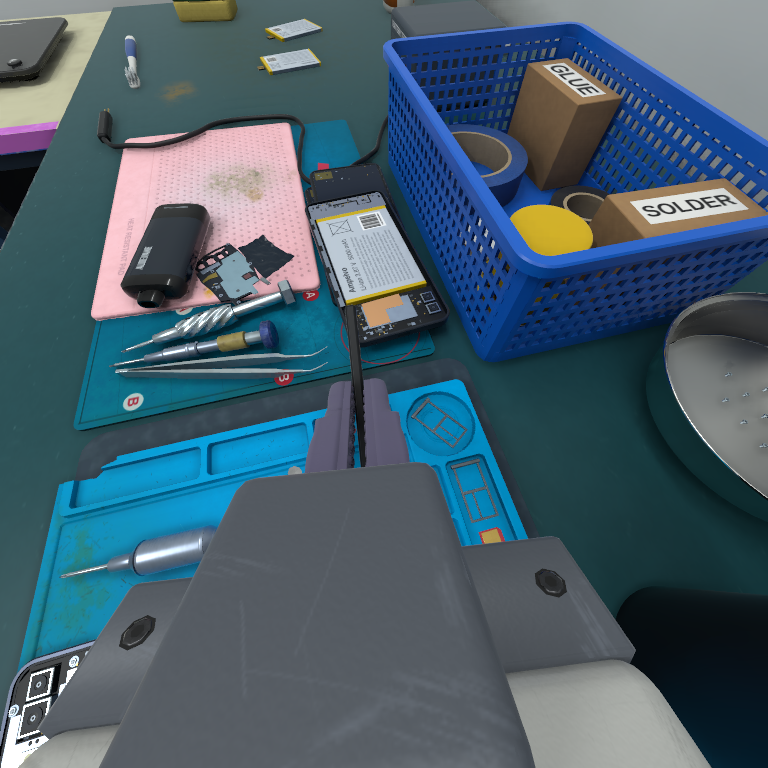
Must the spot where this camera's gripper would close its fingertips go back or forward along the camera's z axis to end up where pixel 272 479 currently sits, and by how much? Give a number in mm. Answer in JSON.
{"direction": "back", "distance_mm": 120}

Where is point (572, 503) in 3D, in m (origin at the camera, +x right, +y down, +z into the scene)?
(0.109, 0.069, 0.182)

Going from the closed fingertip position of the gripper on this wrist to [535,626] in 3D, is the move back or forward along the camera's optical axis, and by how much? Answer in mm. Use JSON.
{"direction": "back", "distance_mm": 121}

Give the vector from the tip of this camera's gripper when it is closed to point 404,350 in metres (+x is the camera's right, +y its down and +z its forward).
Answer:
(0.028, -0.030, 0.061)

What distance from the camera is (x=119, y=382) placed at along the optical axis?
0.715ft

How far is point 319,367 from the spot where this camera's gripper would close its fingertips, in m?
0.06

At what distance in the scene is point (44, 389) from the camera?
0.22 m

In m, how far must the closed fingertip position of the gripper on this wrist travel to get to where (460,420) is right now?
0.07

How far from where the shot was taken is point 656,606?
0.14 m

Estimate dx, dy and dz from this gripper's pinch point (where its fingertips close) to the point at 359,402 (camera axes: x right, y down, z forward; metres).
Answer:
(0.000, 0.004, -0.002)

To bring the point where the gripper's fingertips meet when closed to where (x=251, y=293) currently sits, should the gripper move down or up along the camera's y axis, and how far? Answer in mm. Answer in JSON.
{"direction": "up", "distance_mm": 77}

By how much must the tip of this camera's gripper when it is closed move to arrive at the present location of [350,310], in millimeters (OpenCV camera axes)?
(-5, -45, 1)

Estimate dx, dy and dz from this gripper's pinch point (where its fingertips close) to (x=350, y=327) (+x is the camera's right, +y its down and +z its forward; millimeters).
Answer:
(-5, -36, 0)

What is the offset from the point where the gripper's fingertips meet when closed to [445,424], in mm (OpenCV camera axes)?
(53, 20, 32)

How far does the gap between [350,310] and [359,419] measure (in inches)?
2.31

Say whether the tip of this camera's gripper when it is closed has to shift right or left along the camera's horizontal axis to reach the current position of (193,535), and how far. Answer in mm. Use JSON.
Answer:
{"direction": "left", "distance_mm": 82}

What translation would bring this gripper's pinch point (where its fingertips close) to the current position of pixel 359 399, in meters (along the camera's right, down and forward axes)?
(0.000, 0.003, -0.002)

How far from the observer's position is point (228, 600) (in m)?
0.03
